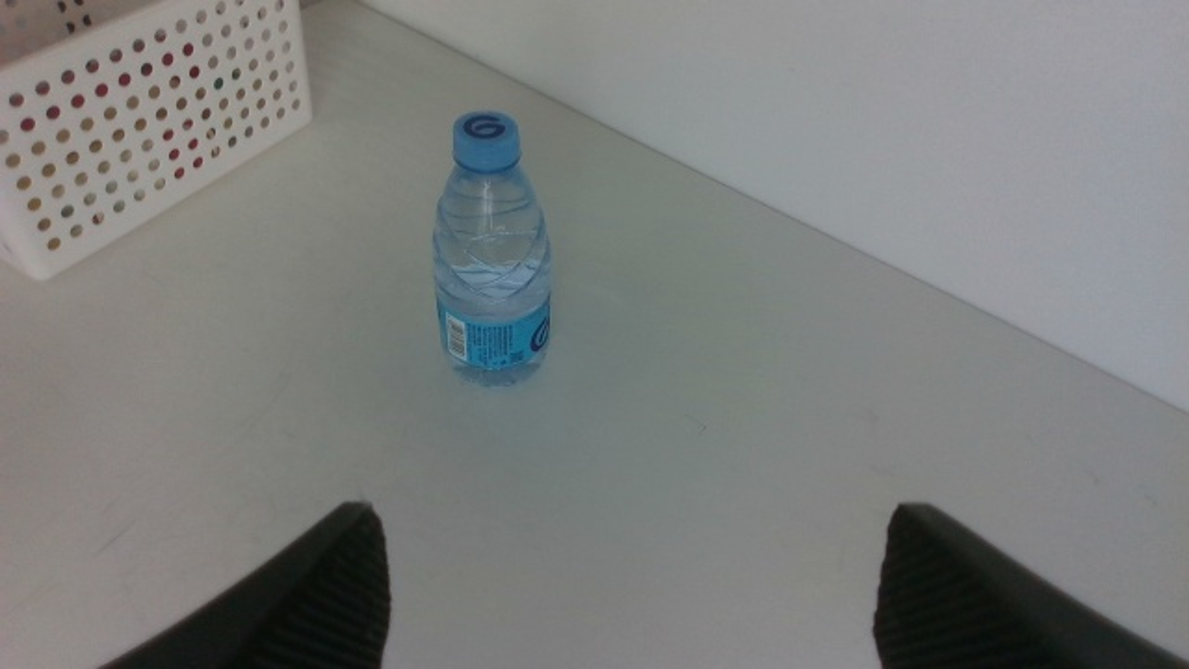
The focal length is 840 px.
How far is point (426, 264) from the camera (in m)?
0.582
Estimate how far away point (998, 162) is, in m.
0.518
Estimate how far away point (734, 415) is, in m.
0.510
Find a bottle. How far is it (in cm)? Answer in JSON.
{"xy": [493, 261], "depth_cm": 42.7}
